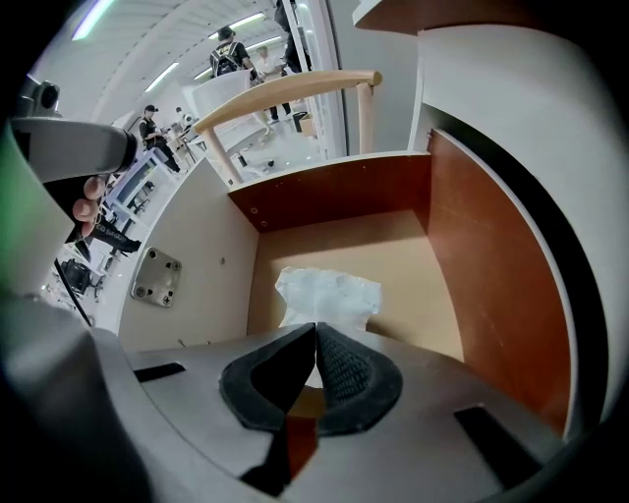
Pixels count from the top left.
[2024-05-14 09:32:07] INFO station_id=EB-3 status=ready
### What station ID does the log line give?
EB-3

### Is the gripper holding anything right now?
No, the gripper doesn't appear to be holding anything.

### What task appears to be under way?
Possibly picking up or placing an item in a drawer

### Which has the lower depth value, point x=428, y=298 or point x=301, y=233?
Point x=428, y=298.

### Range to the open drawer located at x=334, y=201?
21.0 cm.

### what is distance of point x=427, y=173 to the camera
15.6 cm.

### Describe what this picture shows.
A wrist-style camera view shows a gripper with black fingertips over an open drawer with a crumpled pale item inside, and a bright room with people in the background.

